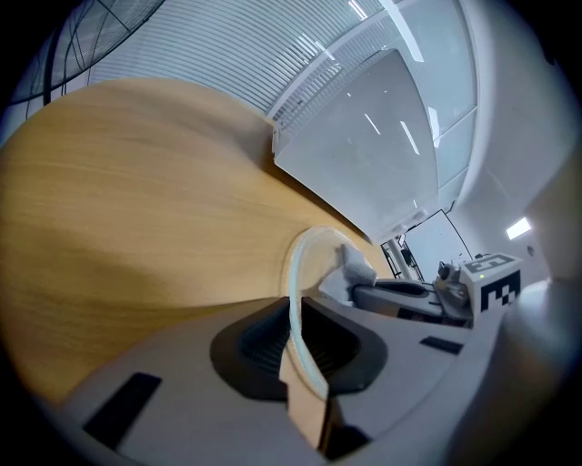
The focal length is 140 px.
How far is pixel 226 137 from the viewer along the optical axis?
7.47 inches

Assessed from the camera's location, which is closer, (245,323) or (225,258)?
(245,323)

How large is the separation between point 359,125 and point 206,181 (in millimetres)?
208

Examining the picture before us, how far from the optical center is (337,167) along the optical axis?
0.675 feet

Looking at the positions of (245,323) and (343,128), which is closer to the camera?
(245,323)

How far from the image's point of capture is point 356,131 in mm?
159

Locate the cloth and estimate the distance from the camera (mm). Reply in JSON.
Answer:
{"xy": [356, 268], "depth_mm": 163}

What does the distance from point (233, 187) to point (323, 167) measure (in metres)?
0.14

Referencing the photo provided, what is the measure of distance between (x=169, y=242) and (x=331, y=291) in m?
0.16

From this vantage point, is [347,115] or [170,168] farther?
[347,115]

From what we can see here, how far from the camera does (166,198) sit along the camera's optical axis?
0.285ft

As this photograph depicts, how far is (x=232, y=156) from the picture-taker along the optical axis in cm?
17.4

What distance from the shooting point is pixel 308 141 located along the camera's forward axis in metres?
0.17

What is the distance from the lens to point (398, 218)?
1.084ft

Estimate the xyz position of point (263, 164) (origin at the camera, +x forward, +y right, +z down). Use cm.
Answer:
(21.9, -5.1, -11.8)

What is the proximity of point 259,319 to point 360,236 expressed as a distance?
0.39m

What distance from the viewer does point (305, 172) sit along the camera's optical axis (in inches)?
8.25

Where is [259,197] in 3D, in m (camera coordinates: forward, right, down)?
(0.166, -0.042, -0.044)
